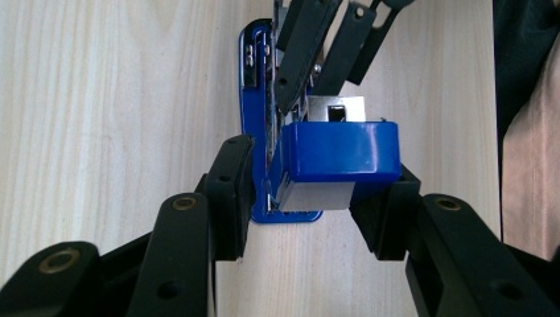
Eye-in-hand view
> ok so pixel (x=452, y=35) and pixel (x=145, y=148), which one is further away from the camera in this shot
pixel (x=452, y=35)
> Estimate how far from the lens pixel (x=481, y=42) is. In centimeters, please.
21.5
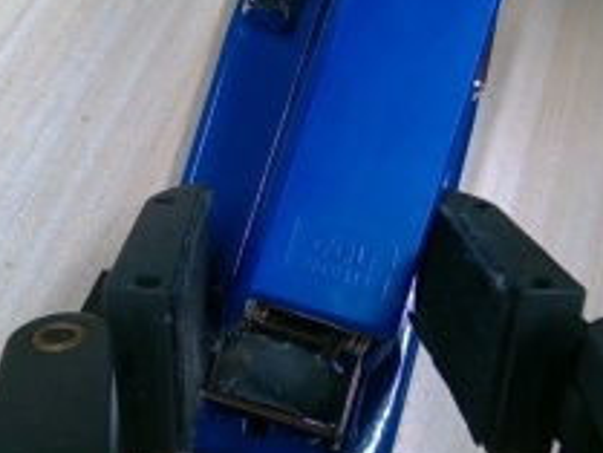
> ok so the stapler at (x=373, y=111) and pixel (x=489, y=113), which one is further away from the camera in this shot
pixel (x=489, y=113)
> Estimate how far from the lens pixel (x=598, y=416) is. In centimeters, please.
6.6
